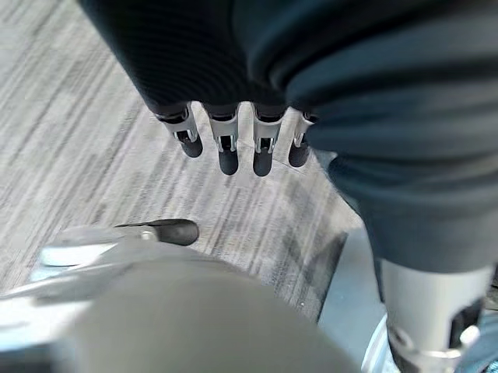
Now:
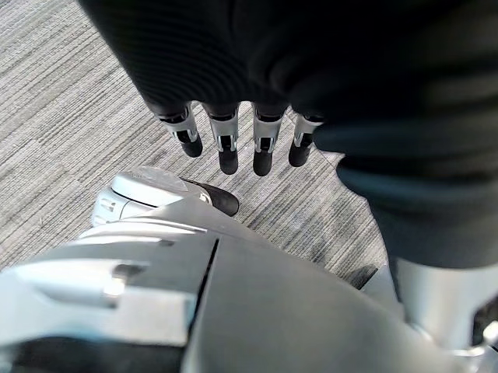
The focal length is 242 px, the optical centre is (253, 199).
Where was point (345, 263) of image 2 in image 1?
[318, 240]
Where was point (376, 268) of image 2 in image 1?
[346, 233]
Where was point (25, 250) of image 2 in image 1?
out of view
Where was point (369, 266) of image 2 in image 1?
[340, 234]
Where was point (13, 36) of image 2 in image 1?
out of view
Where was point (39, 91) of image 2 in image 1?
out of view
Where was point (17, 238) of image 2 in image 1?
out of view
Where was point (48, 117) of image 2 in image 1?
out of view
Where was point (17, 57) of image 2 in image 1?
out of view
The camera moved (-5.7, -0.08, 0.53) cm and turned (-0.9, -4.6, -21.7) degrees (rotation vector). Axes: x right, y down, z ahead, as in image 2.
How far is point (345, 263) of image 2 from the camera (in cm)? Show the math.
Match in image 1: (318, 240)
Lens distortion: small
Without the rotation = (318, 240) rotated by (0.9, 4.6, 21.7) degrees = (319, 262)
Disparity in x = 319 − 345 = -26 px
Pixels from centre = 319 − 253 = 66 px
Depth = (focal length × move right − pixels from centre × move ahead) ÷ disparity = (242 × (-5.7) − 66 × 0.53) ÷ (-26) = (-1379.4 − 34.98) ÷ (-26) = -1414.38 ÷ (-26) = 54.4 cm
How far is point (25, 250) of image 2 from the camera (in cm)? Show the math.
Match in image 1: out of view, so can't triangulate
Estimated depth ≈ 47.6 cm
